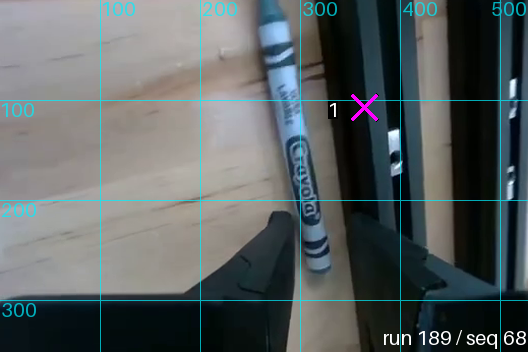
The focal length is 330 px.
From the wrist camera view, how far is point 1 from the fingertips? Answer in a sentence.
Measured at the fingertips, my distance to point 1 is 0.040 meters.
